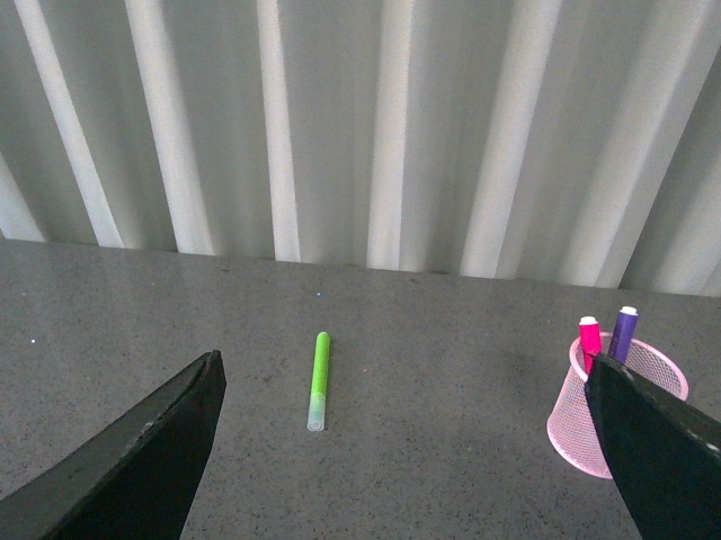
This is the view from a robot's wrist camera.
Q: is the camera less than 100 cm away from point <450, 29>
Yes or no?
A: yes
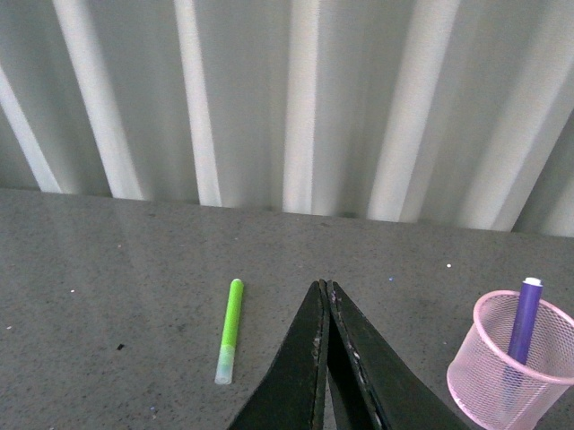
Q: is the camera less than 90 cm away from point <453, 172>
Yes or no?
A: yes
